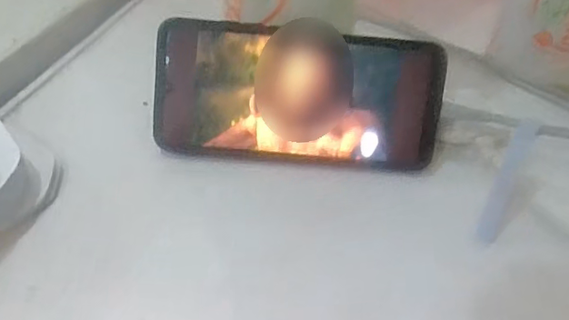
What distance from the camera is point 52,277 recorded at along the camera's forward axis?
0.269 meters

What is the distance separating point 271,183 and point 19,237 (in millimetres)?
137

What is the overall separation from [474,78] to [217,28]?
238 mm

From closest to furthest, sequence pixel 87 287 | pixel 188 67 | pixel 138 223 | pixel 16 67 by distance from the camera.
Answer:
pixel 87 287
pixel 138 223
pixel 188 67
pixel 16 67

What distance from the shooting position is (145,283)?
274 millimetres

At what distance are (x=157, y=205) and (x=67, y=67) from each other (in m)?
0.165

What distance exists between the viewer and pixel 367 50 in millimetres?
332

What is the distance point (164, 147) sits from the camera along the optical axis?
344 mm

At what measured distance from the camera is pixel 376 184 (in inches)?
13.44

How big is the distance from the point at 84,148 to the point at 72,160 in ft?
0.042

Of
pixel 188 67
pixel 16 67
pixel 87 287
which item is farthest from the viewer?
pixel 16 67

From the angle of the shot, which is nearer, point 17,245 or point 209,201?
point 17,245

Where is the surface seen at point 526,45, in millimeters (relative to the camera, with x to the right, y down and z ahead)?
(191, -90, 445)

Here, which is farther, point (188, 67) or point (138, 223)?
point (188, 67)

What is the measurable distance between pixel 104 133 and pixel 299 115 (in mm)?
124

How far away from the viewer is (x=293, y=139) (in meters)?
0.343

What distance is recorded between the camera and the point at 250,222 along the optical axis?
30.8 cm

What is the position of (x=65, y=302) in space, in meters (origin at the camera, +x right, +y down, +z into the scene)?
(-0.101, 0.066, 0.261)

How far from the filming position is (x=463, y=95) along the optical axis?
1.282 ft

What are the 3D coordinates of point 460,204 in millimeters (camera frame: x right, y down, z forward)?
(103, 26, 329)

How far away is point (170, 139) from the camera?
1.123ft

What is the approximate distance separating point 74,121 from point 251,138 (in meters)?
0.117

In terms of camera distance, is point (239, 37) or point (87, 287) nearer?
point (87, 287)
